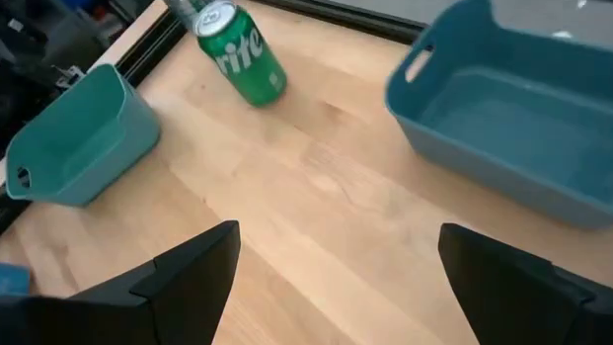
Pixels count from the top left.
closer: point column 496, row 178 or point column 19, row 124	Point column 496, row 178
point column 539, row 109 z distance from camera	29 cm
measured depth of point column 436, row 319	25 cm
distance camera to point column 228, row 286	10 cm
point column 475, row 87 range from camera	33 cm
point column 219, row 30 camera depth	33 cm
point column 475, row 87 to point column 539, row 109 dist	6 cm
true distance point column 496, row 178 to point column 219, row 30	29 cm
